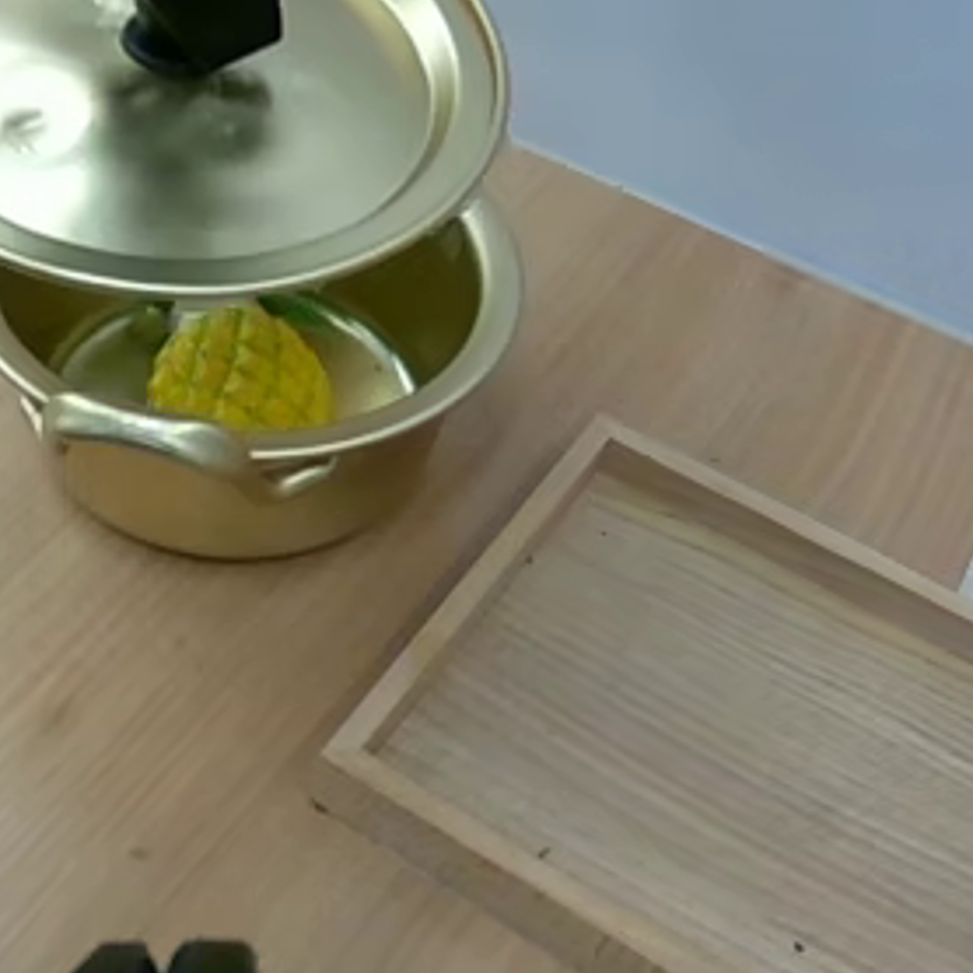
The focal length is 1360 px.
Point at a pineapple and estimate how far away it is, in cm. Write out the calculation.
Pixel: (239, 365)
Endpoints: (152, 367), (323, 367)
Apparent size = 323 − 152 = 171 px
Actual size ≈ 5.0 cm
Distance from the camera = focal length × actual size / apparent size = 1360 × 5.0 / 171 = 39.8 cm
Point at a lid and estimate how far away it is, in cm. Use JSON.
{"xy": [40, 99], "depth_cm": 32.6}
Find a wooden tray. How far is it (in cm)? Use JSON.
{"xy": [876, 747], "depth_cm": 38.3}
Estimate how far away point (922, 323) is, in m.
0.511
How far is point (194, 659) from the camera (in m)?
0.396
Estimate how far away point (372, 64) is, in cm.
35.1
